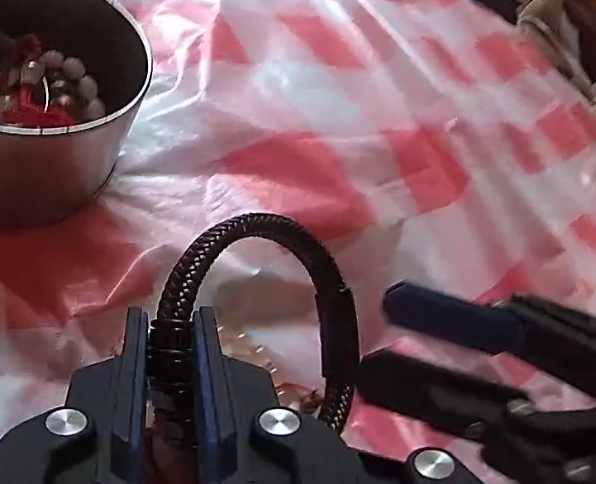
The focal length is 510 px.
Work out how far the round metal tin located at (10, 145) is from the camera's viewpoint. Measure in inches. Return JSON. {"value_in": 4.9}
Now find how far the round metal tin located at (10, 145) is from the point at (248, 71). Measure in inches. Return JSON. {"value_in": 5.9}
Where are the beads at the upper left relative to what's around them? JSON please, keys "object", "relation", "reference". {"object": "beads", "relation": "in", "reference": "round metal container"}
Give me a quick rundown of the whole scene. A gripper with dark jaws is at a black braided loop over a shiny red and white checked covering. An open round metal container holding beads and something red sits at the upper left. Another dark gripper-like part reaches in from the right.
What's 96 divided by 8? 96 divided by 8 is 12.
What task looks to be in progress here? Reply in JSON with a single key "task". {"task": "handling a black braided loop with the gripper, possibly sorting bracelets or beads"}
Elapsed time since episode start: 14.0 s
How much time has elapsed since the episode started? 14.0 s have elapsed since the episode started.
